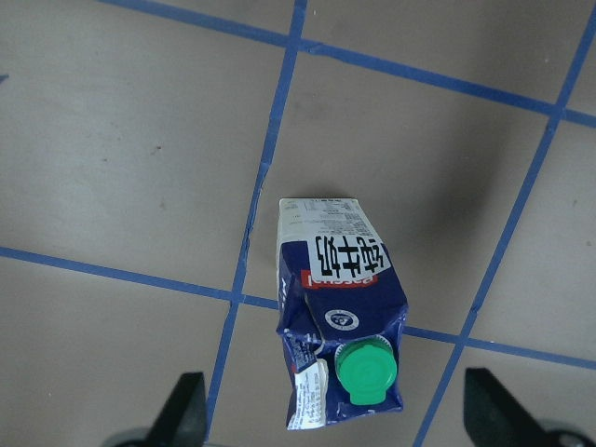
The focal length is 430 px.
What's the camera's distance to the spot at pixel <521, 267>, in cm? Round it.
Around 43 cm
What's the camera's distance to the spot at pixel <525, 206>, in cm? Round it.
Around 40 cm
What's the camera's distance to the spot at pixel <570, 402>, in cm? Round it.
Around 48 cm
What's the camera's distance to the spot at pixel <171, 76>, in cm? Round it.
Around 36 cm
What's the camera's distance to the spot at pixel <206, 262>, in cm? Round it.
Around 41 cm
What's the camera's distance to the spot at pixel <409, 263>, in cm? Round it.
Around 42 cm
